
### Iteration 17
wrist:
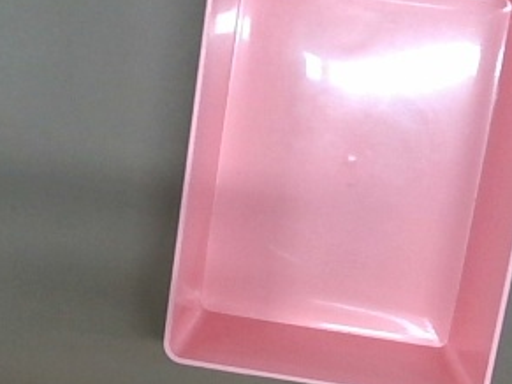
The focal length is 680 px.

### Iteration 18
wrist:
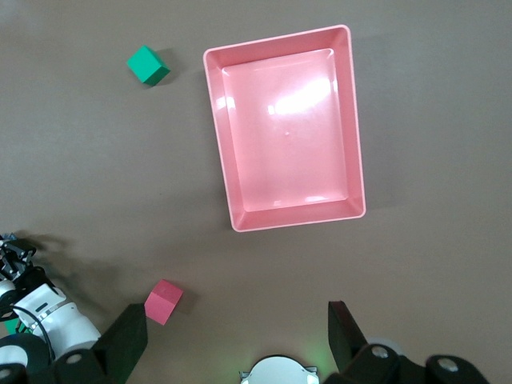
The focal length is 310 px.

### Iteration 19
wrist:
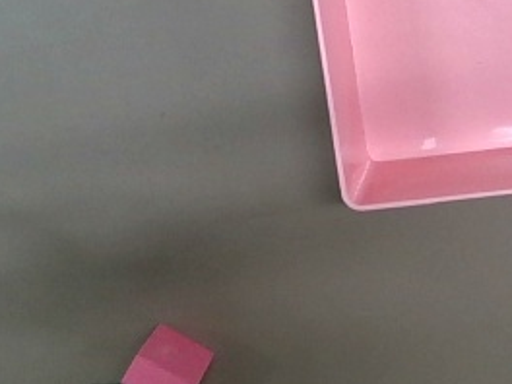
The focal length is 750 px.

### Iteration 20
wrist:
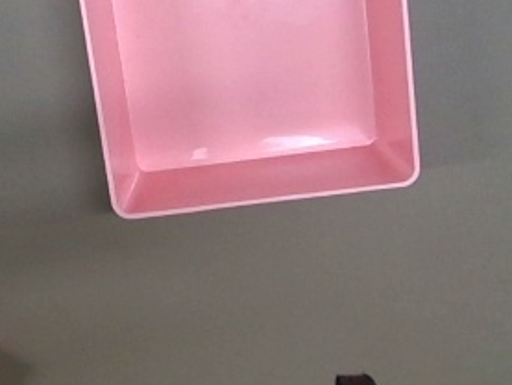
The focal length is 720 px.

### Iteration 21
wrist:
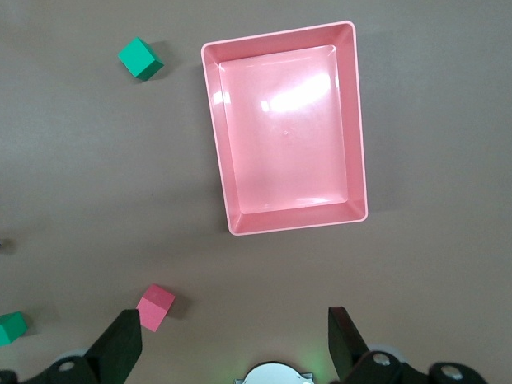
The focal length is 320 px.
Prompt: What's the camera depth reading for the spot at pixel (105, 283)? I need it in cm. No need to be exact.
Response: The estimated depth of the spot at pixel (105, 283) from the camera is 71 cm.

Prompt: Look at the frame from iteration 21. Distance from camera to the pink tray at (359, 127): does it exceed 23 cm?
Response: yes

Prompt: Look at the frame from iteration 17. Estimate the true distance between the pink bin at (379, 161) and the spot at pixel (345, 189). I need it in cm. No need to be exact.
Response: Taking depth into account, the pink bin at (379, 161) and the spot at pixel (345, 189) are 4 cm apart.

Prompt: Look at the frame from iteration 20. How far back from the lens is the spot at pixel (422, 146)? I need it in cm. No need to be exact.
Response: Seen from the camera, the spot at pixel (422, 146) lies at a depth of 67 cm.

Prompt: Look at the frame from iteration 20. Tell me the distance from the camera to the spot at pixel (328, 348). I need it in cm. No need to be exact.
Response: The depth at the spot at pixel (328, 348) is 72 cm.

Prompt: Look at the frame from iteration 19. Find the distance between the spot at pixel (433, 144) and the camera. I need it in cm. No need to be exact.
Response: As far as I can tell, the spot at pixel (433, 144) is 64 cm from the camera.

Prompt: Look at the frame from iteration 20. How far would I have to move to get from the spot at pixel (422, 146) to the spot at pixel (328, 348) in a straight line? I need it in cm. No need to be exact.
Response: In the real scene, the spot at pixel (422, 146) and the spot at pixel (328, 348) are separated by 22 cm, point to point.

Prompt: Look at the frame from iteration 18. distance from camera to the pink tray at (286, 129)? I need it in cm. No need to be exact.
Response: Along the camera's viewing axis, the pink tray at (286, 129) is 62 cm out.

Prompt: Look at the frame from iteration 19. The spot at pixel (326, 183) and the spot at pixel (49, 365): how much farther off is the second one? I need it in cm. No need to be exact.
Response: From the viewpoint, the spot at pixel (49, 365) is farther than the spot at pixel (326, 183) by approximately 12 cm.

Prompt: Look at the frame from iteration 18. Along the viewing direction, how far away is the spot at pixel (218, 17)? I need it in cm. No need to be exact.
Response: The camera sees the spot at pixel (218, 17) at a depth of 59 cm.

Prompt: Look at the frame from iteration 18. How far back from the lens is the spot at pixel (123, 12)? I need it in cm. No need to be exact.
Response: The range from the camera to the spot at pixel (123, 12) is 60 cm.

